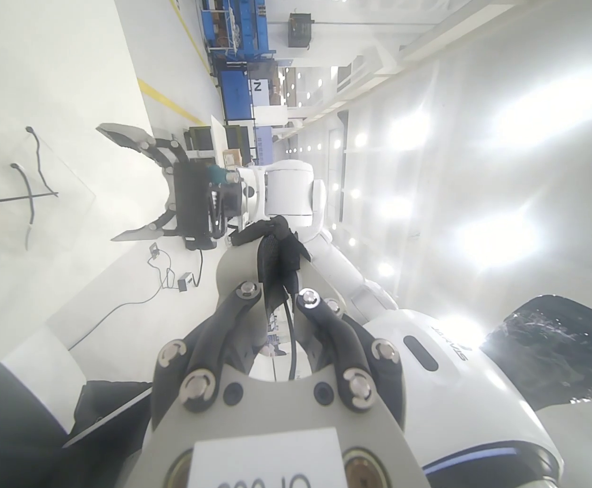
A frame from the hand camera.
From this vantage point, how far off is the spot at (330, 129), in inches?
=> Depth: 256.0 in.
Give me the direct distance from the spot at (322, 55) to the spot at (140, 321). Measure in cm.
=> The distance is about 625.5 cm.
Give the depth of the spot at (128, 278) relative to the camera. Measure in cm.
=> 136.0 cm or so.
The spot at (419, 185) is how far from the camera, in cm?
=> 453.9 cm or so.
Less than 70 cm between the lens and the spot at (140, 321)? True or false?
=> False
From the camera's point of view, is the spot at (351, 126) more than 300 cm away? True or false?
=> True
